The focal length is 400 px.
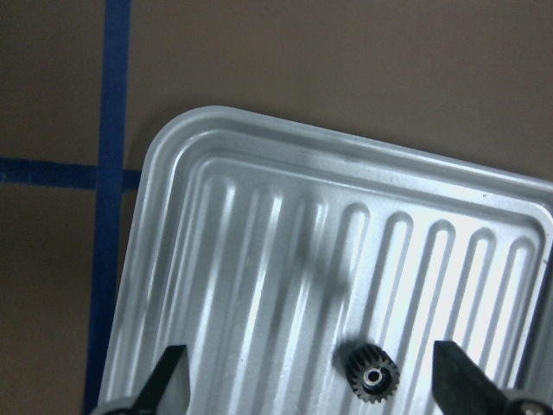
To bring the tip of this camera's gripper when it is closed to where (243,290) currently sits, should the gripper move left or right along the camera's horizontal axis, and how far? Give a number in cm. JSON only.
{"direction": "left", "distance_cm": 2.7}

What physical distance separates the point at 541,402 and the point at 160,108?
160mm

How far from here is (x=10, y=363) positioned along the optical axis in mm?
167

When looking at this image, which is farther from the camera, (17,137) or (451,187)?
(451,187)

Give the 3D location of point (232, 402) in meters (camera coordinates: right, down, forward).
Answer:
(-0.020, 0.087, 0.178)

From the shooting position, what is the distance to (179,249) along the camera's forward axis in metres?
0.169

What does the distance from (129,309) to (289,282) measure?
67 millimetres

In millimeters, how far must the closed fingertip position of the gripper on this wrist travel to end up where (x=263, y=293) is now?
31

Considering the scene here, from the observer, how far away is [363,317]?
0.596 feet

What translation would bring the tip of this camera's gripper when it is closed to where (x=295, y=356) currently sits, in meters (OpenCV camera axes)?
(-0.004, 0.009, 0.020)

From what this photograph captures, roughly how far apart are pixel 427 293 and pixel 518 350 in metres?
0.056

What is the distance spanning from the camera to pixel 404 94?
175mm

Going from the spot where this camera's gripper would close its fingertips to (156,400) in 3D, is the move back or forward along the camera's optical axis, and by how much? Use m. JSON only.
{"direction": "back", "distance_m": 0.050}

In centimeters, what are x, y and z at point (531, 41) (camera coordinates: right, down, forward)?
(11.4, -7.5, 17.9)

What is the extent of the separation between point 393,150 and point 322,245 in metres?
0.050

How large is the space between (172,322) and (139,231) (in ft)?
0.139

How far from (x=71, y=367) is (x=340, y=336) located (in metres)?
0.117

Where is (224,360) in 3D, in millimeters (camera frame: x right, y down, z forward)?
(-24, 67, 176)

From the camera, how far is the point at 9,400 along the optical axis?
16.9cm

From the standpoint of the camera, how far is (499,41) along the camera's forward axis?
17.8 cm

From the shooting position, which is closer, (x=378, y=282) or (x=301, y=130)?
(x=301, y=130)

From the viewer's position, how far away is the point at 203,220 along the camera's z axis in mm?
169

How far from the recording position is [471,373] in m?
0.120

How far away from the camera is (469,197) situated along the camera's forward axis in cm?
18.1
